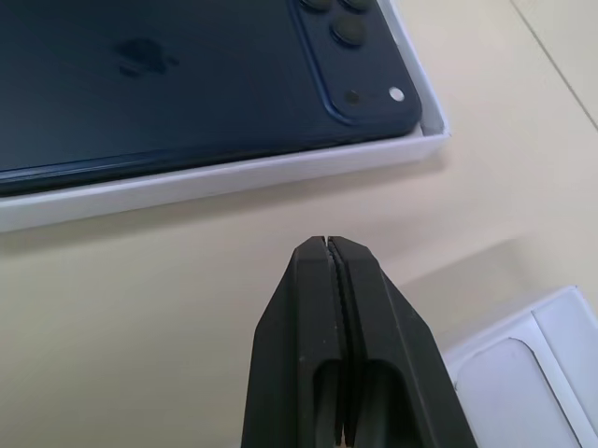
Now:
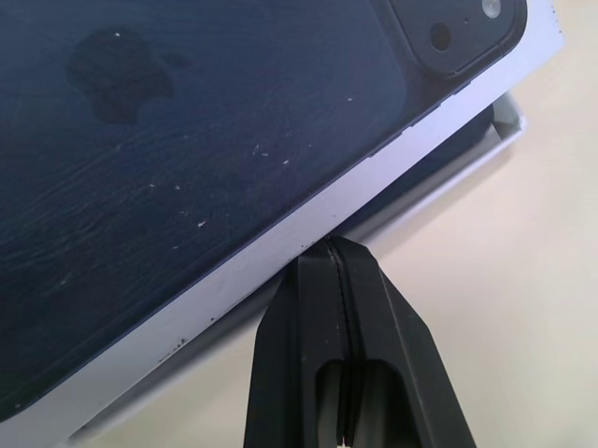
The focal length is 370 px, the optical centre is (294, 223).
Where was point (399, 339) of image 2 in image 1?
on the gripper
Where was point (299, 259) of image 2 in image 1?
on the gripper
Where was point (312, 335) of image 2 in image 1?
on the gripper
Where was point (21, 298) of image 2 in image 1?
out of view
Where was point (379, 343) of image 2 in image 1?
on the gripper
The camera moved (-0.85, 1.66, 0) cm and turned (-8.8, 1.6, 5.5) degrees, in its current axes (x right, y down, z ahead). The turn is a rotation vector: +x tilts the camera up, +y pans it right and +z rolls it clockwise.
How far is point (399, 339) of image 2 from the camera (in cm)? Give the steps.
Same point in image 1: it moves with the camera, so can't triangulate
Depth ≈ 6.2 cm
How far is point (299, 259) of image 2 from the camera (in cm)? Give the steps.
Same point in image 1: it moves with the camera, so can't triangulate
Depth ≈ 7.9 cm
